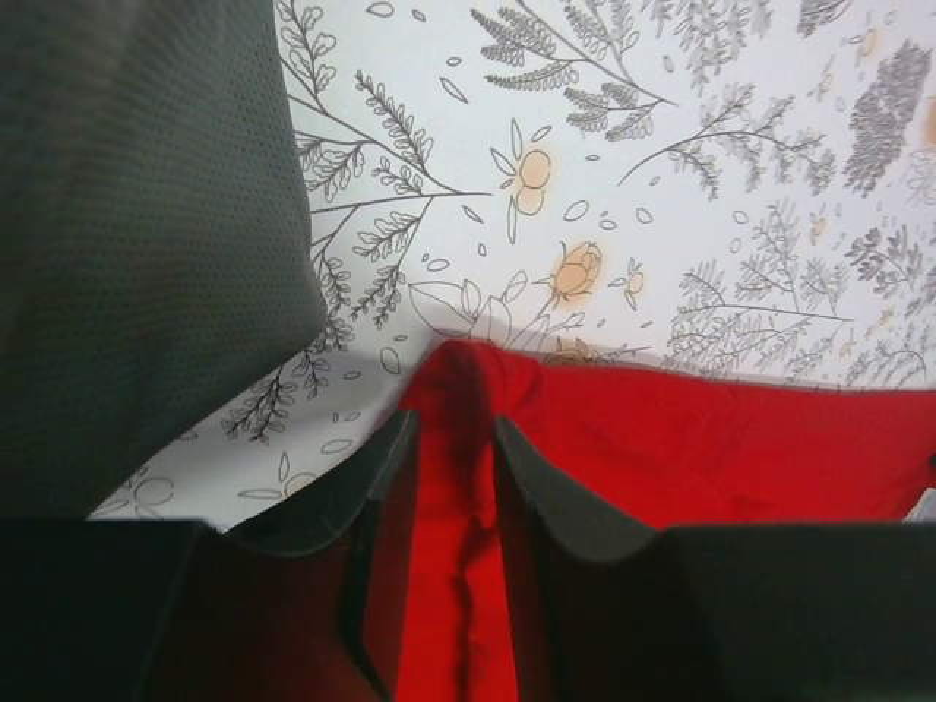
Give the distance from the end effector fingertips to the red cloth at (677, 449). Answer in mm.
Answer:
132 mm
